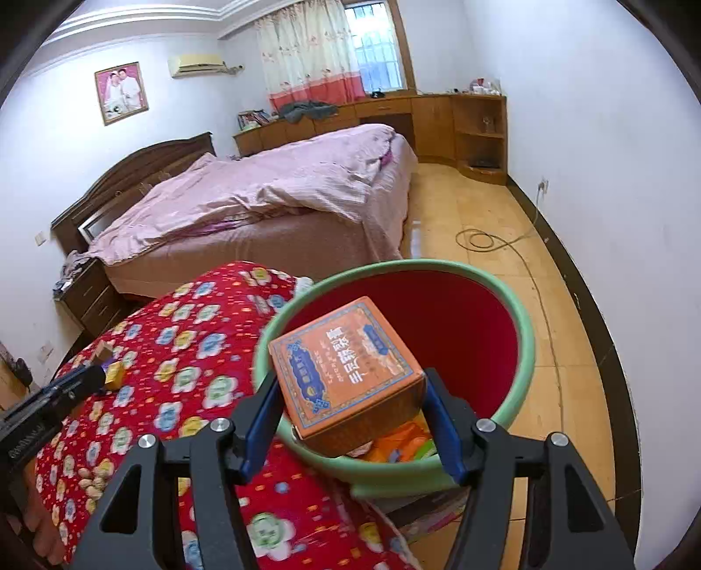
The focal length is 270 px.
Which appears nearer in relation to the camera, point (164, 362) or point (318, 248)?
point (164, 362)

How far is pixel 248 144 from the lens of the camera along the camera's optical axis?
9.581 ft

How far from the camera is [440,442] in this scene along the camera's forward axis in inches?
3.10

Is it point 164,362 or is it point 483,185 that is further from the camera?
point 483,185

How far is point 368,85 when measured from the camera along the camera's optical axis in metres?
2.49

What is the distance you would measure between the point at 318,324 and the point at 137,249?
154.7cm

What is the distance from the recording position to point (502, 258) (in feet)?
3.89

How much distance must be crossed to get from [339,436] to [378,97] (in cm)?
336.3

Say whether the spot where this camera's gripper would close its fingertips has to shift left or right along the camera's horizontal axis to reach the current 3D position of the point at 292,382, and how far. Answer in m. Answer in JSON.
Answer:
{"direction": "left", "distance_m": 0.022}

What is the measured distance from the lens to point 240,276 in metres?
0.40

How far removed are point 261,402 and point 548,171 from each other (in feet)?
5.39

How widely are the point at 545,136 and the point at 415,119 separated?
171.9 cm

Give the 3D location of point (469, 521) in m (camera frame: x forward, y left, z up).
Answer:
(0.040, -0.026, -0.047)

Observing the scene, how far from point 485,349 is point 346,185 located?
64.5 centimetres

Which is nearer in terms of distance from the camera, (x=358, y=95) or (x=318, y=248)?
(x=318, y=248)

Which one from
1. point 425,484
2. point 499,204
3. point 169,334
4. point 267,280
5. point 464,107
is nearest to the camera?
point 425,484

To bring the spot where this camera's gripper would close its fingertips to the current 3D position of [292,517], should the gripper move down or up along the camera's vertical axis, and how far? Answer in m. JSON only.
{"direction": "down", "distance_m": 0.109}

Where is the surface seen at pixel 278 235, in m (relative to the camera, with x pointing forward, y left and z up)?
(0.813, 0.229, 0.219)

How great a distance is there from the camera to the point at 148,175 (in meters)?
1.77

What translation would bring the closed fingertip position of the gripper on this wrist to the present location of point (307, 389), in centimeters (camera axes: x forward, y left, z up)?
(-3.9, 1.6, 0.7)

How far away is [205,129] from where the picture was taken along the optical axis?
93.14 inches

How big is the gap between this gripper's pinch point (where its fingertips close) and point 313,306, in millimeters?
182

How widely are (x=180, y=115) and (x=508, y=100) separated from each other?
3181 mm

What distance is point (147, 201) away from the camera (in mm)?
1627

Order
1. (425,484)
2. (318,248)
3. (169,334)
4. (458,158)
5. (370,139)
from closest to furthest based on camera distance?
(425,484), (169,334), (318,248), (370,139), (458,158)

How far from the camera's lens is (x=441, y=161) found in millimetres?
2452

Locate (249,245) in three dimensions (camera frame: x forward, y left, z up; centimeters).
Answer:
(86.3, 35.1, 20.2)
